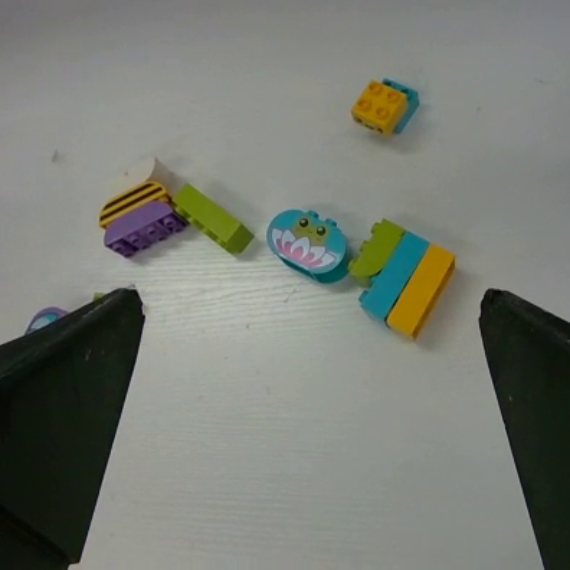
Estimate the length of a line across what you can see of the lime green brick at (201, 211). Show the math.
True span: about 7.0 cm
Edges: (177, 193), (246, 245)
Apparent span = sqrt((246 - 177)^2 + (245 - 193)^2) = 86 px
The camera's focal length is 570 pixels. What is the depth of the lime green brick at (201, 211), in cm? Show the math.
Depth = focal length * true span / apparent span = 570 * 7.0 / 86 = 46.4 cm
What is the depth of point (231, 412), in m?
0.414
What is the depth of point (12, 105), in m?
0.572
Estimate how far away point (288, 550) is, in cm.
37.4
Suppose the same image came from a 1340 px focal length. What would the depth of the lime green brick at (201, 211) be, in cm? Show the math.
Depth = focal length * true span / apparent span = 1340 * 7.0 / 86 = 109.1 cm
